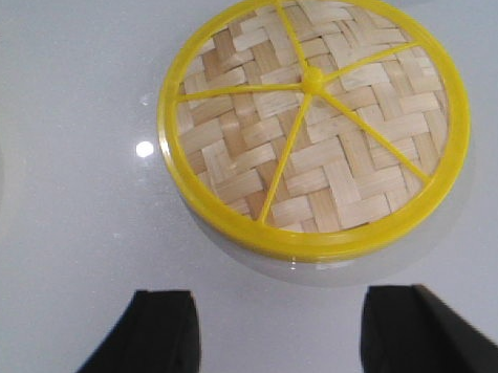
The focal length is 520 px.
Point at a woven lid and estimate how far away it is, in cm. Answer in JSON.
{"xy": [314, 117], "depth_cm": 34.2}
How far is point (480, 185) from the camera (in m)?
0.36
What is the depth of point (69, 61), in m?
0.41
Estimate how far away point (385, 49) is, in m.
0.37
